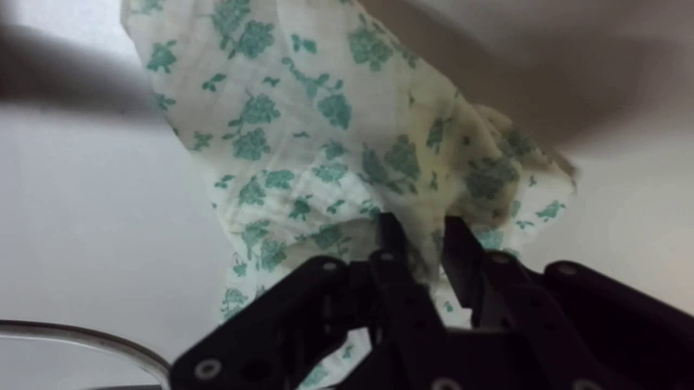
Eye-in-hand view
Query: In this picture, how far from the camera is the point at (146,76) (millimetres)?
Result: Roughly 156 mm.
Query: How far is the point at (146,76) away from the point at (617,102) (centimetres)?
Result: 20.0 cm
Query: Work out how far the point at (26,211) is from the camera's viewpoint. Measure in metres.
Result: It's 0.190 m away.
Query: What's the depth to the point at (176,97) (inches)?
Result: The depth is 6.0 in.
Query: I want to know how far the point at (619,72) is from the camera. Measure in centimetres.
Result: I'd say 16.9 cm.
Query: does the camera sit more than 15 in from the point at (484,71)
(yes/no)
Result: no
